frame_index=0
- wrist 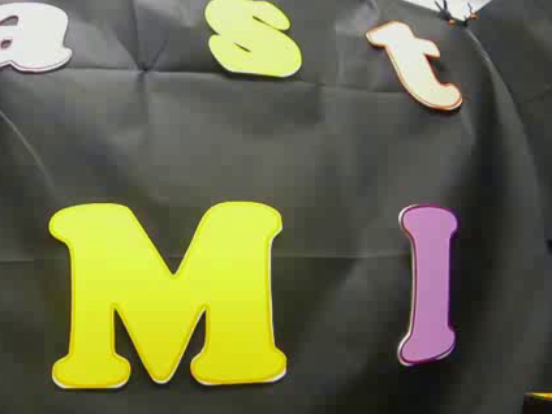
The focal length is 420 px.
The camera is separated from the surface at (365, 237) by 769 mm.
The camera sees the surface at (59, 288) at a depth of 479 mm.
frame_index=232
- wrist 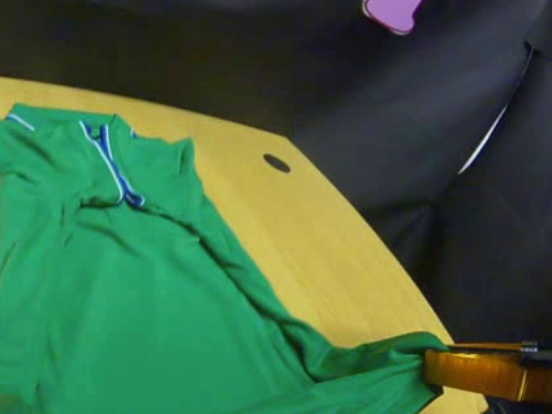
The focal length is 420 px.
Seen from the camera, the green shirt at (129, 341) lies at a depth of 222 mm.
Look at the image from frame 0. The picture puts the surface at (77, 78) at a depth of 599 mm.
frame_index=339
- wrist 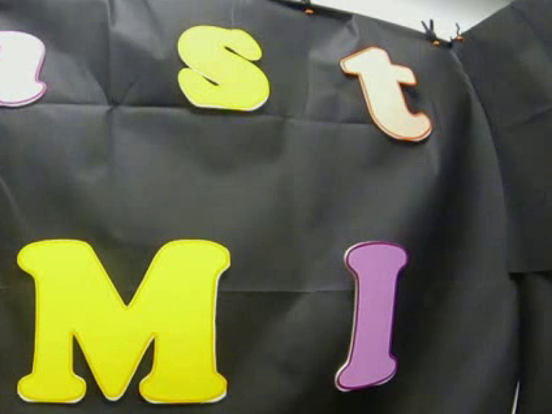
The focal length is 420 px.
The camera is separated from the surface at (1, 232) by 522 mm.
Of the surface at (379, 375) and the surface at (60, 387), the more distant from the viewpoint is the surface at (379, 375).
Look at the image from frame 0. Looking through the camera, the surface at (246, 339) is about 588 mm away.
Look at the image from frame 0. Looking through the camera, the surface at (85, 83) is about 602 mm away.
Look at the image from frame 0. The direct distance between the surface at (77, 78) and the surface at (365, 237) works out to 571 mm.
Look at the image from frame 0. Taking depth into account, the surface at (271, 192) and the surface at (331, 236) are 136 mm apart.
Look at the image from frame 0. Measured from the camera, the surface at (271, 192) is 695 mm away.
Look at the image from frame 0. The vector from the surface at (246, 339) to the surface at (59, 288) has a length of 285 mm.
